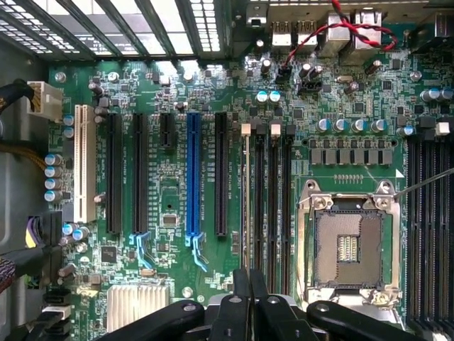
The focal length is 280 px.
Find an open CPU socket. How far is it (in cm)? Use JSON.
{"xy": [347, 245], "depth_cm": 20.9}
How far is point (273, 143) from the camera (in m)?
0.203
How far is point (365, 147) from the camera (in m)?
0.208
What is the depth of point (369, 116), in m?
0.210
